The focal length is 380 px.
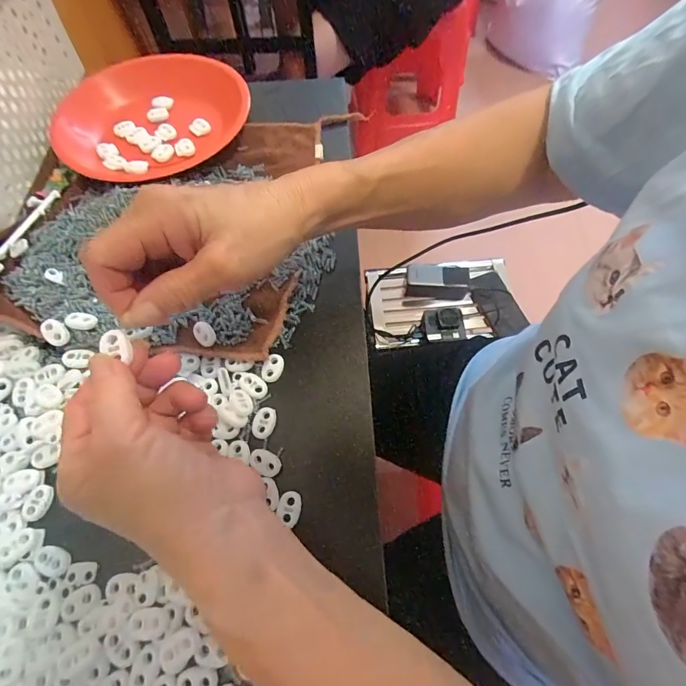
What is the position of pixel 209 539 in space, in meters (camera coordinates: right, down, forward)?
(-0.057, 0.083, 0.161)

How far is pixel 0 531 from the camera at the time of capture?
24.6 cm

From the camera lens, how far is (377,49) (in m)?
1.04

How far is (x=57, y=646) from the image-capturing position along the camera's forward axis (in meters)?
0.22

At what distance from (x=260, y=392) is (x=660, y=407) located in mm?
234

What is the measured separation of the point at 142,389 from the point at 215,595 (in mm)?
121

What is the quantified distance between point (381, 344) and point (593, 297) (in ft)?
1.84

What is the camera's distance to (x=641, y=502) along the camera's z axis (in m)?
0.17

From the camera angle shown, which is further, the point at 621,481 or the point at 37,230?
the point at 37,230

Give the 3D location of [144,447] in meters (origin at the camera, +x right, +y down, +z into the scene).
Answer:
(-0.086, 0.045, 0.165)

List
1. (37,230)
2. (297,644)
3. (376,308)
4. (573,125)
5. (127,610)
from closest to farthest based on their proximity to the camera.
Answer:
(297,644) < (127,610) < (573,125) < (37,230) < (376,308)

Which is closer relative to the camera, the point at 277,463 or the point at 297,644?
the point at 297,644

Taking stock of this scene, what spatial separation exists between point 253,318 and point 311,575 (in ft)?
0.62

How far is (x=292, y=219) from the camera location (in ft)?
0.73

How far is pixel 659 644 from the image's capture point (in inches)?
6.36

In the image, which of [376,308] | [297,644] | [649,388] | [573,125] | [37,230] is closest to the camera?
[297,644]

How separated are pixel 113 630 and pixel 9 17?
0.93m

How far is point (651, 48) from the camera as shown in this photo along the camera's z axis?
215mm

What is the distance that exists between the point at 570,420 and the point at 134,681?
288 mm

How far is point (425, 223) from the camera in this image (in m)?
0.30

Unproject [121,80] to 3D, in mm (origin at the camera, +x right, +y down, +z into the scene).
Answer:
(-253, -300, 434)

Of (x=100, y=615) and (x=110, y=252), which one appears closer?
(x=110, y=252)

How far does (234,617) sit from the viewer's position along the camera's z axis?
15.1 centimetres
